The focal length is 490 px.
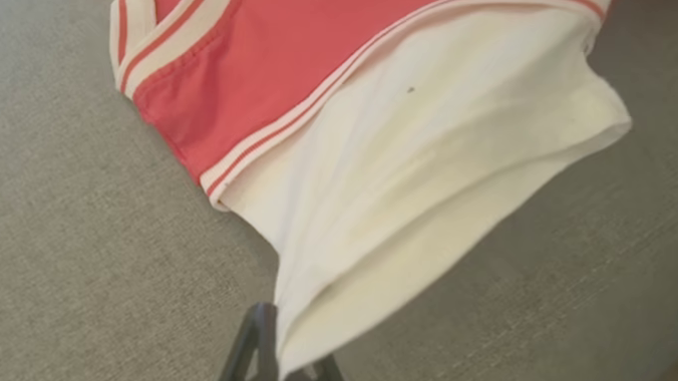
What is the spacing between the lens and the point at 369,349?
17.1 cm

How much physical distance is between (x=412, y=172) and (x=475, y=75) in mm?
43

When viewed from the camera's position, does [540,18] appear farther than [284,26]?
No

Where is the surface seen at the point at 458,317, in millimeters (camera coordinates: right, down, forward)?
(43, 46, 179)

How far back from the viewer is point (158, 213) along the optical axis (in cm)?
19.4

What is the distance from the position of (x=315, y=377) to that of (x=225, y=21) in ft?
0.644

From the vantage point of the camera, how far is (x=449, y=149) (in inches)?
5.00

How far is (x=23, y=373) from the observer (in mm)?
161

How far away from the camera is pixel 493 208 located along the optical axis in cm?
12.7

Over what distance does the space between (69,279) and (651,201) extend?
0.754 ft

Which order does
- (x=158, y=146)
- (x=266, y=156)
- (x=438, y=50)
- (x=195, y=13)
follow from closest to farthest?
(x=438, y=50) → (x=266, y=156) → (x=158, y=146) → (x=195, y=13)

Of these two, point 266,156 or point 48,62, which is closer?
point 266,156

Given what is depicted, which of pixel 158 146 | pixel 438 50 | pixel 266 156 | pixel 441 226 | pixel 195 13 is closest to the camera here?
pixel 441 226

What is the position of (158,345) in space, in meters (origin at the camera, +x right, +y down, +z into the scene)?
(-0.066, 0.056, 0.167)

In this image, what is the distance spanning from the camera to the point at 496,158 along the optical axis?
132 mm

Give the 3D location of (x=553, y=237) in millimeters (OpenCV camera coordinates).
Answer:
(80, 18, 195)

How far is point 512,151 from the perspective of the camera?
13.5 cm

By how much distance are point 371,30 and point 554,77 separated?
0.259 ft

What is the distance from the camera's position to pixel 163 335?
169mm

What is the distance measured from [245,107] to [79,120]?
0.084m

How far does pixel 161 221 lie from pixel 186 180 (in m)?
0.020

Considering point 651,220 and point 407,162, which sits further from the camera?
point 651,220

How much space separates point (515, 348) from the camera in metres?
0.177
